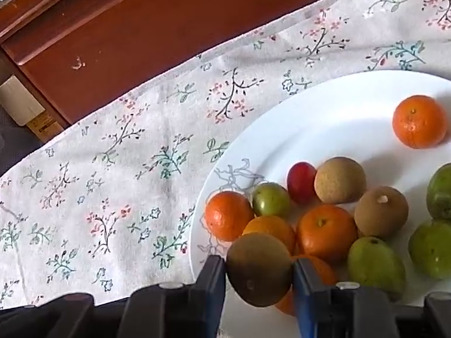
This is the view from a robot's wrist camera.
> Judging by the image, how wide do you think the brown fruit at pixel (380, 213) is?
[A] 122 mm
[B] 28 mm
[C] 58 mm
[B]
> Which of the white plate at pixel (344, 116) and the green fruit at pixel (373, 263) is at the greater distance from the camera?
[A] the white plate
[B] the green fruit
[A]
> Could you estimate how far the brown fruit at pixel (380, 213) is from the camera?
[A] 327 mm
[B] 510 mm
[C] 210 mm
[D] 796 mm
[C]
